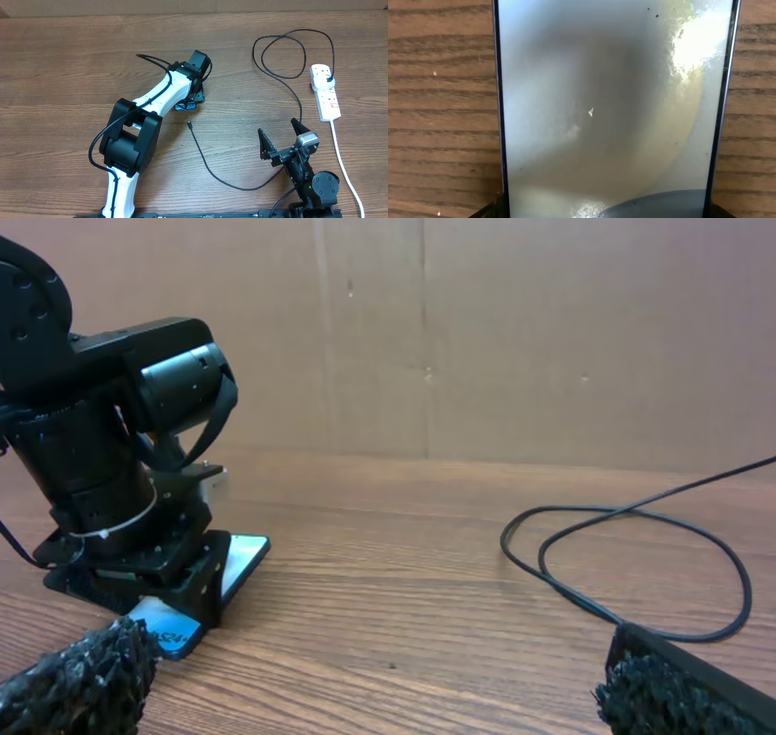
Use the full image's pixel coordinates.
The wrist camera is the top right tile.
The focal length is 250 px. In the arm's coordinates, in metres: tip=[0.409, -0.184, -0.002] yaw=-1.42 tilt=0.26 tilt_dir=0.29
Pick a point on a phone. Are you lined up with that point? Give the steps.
Phone: at (608, 106)
Going straight down, the gripper lands at: (606, 216)
Gap right in the picture ≈ 0.000 m
Gap up in the picture ≈ 0.042 m
Picture right, in the arm's axes = (cos(yaw), sin(yaw)) = (cos(-1.42), sin(-1.42)) = (0.150, -0.989)
Picture up, in the arm's axes = (-sin(yaw), cos(yaw)) = (0.989, 0.150)
Move = gap right × picture right + gap up × picture up = 0.000 × (0.150, -0.989) + 0.042 × (0.989, 0.150) = (0.042, 0.006) m
Target = tip + move = (0.409, -0.184) + (0.042, 0.006) = (0.451, -0.178) m
Distance to move = √(0.042² + 0.006²) = 0.042 m
Lined up (within 0.02 m)? 0.042 ≥ 0.02, so no
